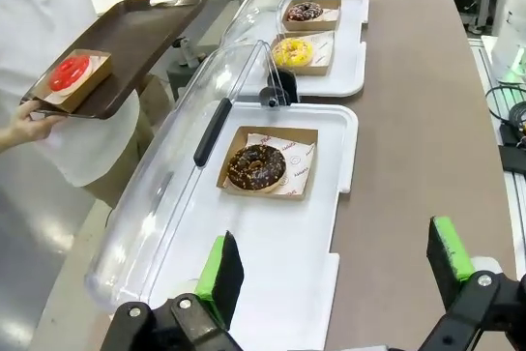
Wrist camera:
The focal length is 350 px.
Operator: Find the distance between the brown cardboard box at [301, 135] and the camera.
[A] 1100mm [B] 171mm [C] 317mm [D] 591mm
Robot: [D]
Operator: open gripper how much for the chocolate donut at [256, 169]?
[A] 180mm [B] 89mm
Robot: [B]
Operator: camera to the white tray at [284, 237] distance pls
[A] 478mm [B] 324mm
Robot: [A]
